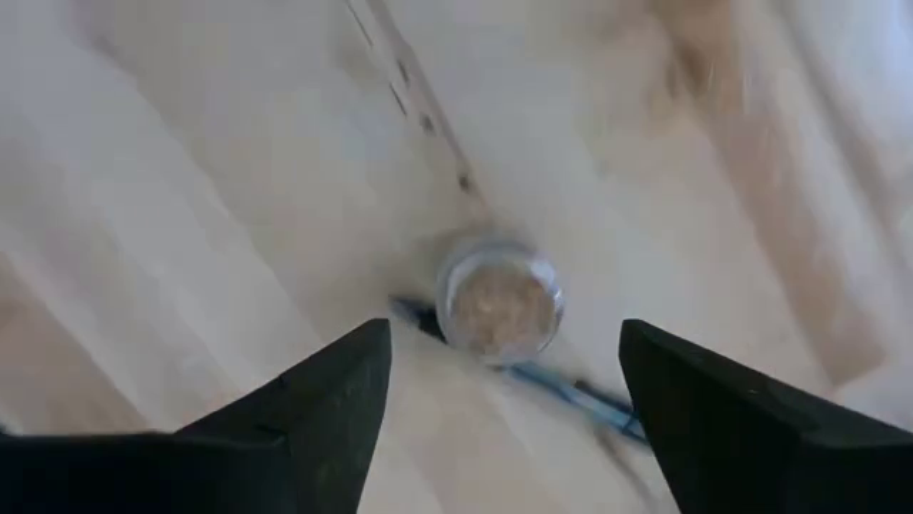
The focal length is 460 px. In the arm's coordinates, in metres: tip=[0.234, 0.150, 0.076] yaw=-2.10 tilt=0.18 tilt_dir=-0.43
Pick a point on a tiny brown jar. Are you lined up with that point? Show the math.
Tiny brown jar: at (498, 299)
Spot straight below the gripper: (494, 269)
Gap right in the picture ≈ 0.002 m
Gap up in the picture ≈ -0.011 m
Picture right, in the arm's axes = (cos(yaw), sin(yaw)) = (cos(-2.10), sin(-2.10)) = (-0.505, -0.863)
Picture up, in the arm's axes = (-sin(yaw), cos(yaw)) = (0.863, -0.505)
Move = gap right × picture right + gap up × picture up = 0.002 × (-0.505, -0.863) + (-0.011) × (0.863, -0.505) = (-0.011, 0.004) m
Goal = tip + move = (0.234, 0.150) + (-0.011, 0.004) = (0.223, 0.154) m
Distance to move = √((-0.011)² + 0.004²) = 0.012 m
Lined up (within 0.02 m)? 0.012 < 0.02, so yes
